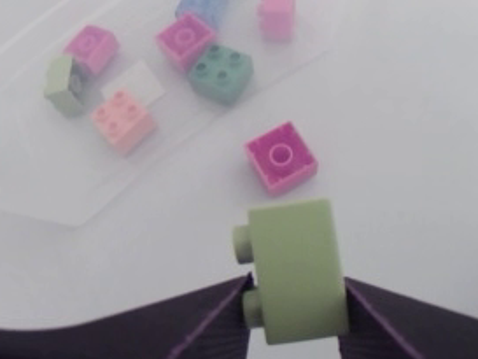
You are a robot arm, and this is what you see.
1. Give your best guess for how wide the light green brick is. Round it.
roughly 2 centimeters
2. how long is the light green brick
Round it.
roughly 3 centimeters
